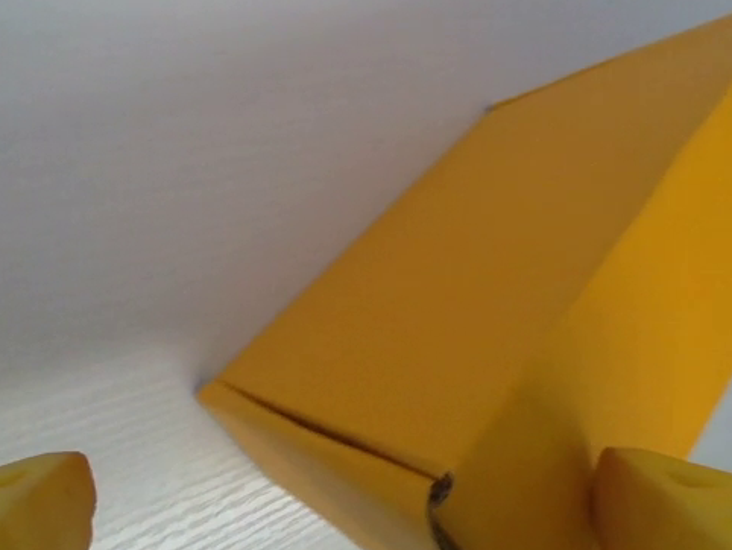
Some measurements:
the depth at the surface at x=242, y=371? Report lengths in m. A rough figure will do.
Maybe 0.15 m.
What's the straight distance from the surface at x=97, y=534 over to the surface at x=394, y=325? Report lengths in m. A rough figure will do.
0.09 m
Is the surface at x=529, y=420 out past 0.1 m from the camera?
No
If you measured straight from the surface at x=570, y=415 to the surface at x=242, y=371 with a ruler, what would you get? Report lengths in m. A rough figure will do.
I'd say 0.09 m.
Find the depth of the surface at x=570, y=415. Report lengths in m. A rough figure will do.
Looks like 0.09 m.
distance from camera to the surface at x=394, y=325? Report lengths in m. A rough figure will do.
I'd say 0.12 m.
